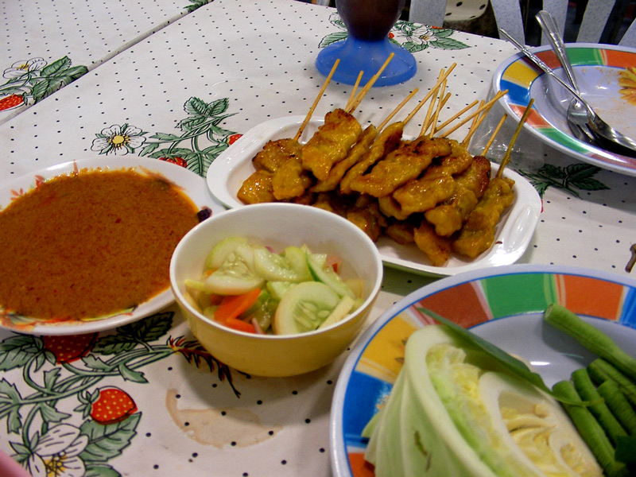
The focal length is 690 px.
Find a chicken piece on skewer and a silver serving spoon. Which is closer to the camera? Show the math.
Chicken piece on skewer: at (401, 166), depth ≈ 49.7 cm
Silver serving spoon: at (562, 55), depth ≈ 66.7 cm
Comparison: 49.7 < 66.7
Answer: chicken piece on skewer
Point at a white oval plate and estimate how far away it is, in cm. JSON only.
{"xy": [388, 250], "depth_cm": 50.6}
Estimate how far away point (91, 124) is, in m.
0.645
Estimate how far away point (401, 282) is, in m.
0.484
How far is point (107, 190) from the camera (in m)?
0.529
